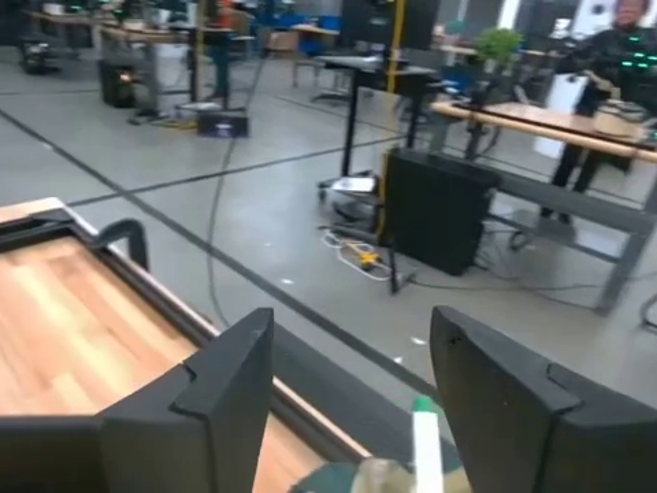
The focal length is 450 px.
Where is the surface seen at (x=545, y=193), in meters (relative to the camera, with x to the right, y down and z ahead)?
(1.118, -0.271, 2.313)

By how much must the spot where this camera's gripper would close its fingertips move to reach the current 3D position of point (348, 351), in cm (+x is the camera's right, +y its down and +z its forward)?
(7.7, 42.7, 177.8)

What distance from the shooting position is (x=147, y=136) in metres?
4.239

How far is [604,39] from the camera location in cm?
226.6

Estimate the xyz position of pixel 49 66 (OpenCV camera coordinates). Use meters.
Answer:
(-3.880, -2.509, 6.004)

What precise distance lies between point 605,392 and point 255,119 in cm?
549.9

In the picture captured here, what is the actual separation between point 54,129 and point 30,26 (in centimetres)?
298.4

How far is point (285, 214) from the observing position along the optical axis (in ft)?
10.014

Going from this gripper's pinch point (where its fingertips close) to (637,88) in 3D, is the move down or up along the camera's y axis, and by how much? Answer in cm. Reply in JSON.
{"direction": "up", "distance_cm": 80.3}

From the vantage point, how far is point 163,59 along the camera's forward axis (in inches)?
205.83

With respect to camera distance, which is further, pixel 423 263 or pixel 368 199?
pixel 368 199

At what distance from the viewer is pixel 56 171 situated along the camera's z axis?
3.268 meters

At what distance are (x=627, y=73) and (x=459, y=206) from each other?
3.384ft

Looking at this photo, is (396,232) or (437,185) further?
(396,232)

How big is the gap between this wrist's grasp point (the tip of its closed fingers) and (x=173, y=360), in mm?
484

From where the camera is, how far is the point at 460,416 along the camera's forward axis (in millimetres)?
89

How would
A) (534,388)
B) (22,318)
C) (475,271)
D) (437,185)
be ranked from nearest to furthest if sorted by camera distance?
1. (534,388)
2. (22,318)
3. (437,185)
4. (475,271)

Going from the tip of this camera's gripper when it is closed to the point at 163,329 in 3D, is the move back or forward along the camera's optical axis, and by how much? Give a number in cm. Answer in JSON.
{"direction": "forward", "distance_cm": 47.3}

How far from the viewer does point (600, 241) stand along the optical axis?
8.366ft

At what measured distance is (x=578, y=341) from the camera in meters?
2.107

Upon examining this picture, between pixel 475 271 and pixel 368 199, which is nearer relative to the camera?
pixel 475 271

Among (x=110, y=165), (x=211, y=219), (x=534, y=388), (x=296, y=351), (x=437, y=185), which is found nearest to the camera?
(x=534, y=388)

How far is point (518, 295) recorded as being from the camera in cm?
241.9

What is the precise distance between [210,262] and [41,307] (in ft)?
5.980

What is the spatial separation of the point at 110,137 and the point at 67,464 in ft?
15.377

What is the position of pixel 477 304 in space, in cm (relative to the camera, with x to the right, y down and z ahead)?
(76.2, 30.0, 229.7)

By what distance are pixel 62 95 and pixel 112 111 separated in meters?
1.015
